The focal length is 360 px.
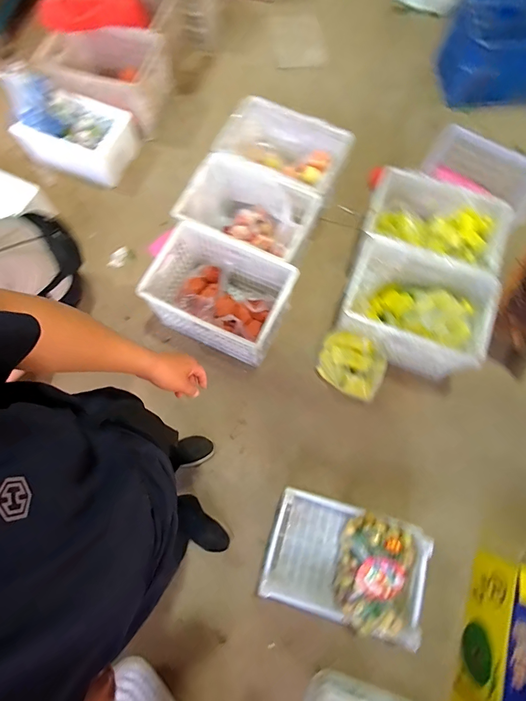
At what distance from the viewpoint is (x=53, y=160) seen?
1.608 m

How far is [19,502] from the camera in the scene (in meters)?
0.229

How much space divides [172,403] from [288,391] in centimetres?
45.0

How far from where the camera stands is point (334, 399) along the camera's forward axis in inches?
55.30

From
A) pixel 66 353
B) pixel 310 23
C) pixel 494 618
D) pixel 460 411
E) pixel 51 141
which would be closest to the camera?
pixel 66 353

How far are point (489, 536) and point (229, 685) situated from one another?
99.3 cm

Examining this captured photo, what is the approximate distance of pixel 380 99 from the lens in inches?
70.82

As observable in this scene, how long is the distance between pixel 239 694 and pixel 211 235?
1.530m

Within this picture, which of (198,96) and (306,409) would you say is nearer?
(306,409)

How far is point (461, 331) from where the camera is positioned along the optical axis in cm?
122.4

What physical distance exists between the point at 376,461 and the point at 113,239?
1515 mm

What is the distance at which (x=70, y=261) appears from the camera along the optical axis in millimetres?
1214

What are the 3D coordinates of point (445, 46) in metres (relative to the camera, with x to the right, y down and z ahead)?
(0.896, -1.491, 1.750)

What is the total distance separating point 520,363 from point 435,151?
96.9 cm

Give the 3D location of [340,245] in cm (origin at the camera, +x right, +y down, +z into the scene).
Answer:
(35.2, -47.7, 162.6)

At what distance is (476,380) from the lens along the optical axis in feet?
4.496

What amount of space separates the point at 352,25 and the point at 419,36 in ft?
1.137

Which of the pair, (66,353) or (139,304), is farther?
(139,304)

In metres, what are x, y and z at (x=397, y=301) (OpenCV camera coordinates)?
(0.578, -0.209, 1.531)

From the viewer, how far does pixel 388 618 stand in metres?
1.074

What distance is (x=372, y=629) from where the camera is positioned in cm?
106.0

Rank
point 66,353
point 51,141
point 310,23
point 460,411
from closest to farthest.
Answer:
point 66,353, point 460,411, point 51,141, point 310,23

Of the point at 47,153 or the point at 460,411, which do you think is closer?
the point at 460,411
